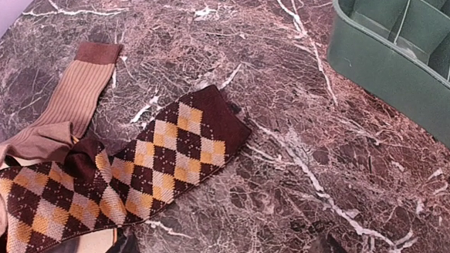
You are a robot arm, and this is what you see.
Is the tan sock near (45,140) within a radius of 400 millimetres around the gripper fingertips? Yes.
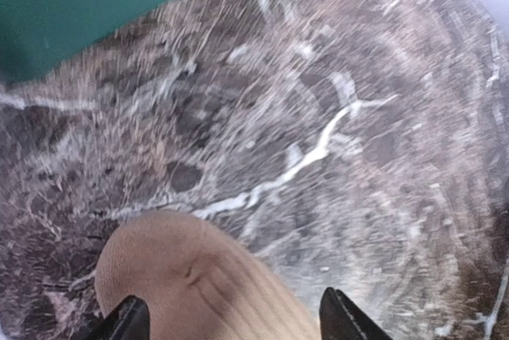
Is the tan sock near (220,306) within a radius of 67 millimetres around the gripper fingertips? Yes.
